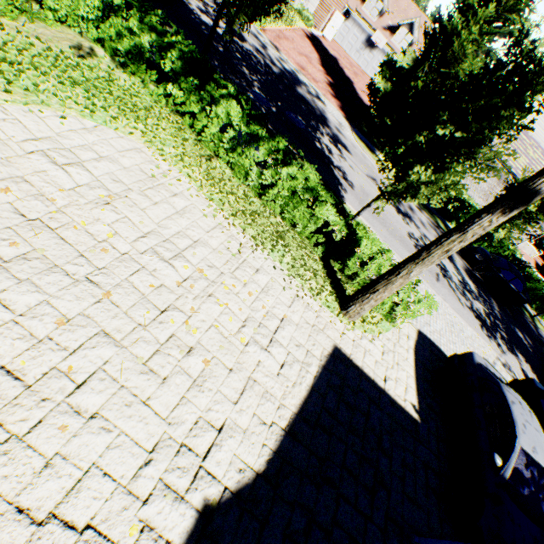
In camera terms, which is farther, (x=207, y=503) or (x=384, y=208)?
(x=384, y=208)

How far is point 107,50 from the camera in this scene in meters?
7.37

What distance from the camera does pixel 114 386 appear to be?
362cm

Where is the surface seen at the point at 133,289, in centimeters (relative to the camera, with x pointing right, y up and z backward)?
(-227, -28, -445)

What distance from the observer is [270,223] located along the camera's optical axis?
765 centimetres

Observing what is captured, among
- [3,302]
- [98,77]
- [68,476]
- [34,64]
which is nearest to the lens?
[68,476]

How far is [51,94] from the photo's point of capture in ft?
18.5

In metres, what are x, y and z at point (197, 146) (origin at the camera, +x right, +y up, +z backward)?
(-2.08, 3.50, -7.60)

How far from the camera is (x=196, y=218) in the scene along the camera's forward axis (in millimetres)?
6117

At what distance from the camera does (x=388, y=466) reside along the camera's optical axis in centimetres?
551

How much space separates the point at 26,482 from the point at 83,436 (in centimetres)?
55

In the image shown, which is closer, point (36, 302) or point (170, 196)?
point (36, 302)

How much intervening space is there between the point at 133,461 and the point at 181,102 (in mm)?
8843

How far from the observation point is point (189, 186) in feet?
21.5

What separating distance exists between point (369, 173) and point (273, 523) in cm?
1664

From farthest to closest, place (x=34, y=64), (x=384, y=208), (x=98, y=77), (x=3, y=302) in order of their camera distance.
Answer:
(x=384, y=208) → (x=98, y=77) → (x=34, y=64) → (x=3, y=302)

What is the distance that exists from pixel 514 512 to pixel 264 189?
356 inches

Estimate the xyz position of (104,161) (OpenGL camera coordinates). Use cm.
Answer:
(-339, 222, -549)

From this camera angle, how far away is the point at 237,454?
4027 mm

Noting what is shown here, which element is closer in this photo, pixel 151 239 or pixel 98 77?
pixel 151 239

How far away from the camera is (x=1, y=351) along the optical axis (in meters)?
3.18

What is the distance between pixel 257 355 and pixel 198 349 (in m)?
1.15

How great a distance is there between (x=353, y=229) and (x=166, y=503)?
279 inches
